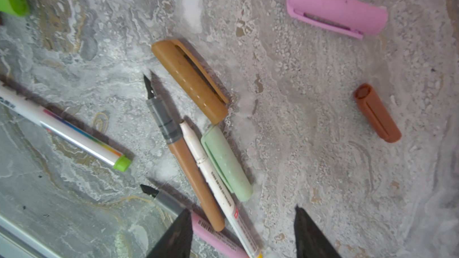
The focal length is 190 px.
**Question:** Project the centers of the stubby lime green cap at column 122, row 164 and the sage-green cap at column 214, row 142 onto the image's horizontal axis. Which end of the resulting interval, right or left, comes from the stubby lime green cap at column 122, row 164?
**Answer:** left

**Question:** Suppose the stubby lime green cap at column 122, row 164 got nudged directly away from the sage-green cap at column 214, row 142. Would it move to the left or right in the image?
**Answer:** left

